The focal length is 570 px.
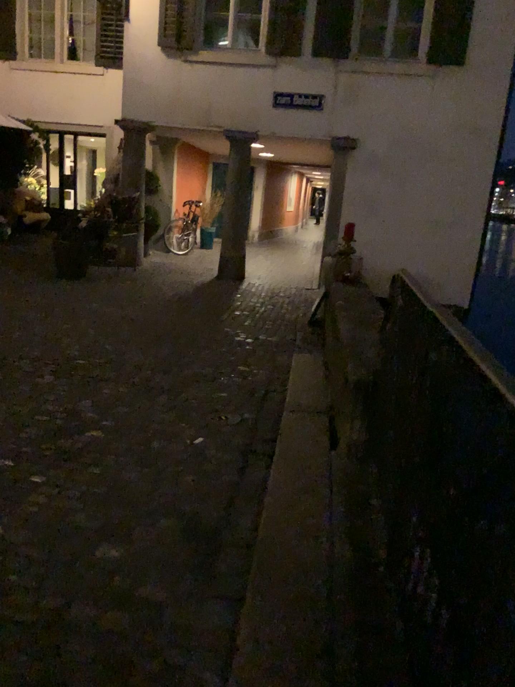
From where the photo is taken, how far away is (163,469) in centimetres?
288

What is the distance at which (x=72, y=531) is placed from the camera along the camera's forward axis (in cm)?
225

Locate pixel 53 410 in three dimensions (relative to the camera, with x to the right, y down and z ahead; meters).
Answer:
(-1.21, 0.45, 3.39)

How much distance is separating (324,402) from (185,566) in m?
1.92

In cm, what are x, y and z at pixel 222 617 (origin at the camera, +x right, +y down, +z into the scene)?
(-11, 94, 189)

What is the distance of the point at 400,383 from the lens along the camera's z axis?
7.75 ft

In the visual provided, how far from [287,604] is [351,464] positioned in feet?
3.75

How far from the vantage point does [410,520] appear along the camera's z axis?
190 centimetres

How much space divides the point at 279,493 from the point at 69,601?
1.04 m

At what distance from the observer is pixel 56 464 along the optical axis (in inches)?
109

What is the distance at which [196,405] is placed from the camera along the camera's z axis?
3.80 meters

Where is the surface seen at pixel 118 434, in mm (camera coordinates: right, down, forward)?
(-781, 557, 3197)

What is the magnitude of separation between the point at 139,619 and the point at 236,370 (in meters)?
2.88

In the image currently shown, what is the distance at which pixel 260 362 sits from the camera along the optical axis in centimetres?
493

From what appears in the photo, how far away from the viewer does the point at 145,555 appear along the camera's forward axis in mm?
2154

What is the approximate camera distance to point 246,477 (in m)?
2.92
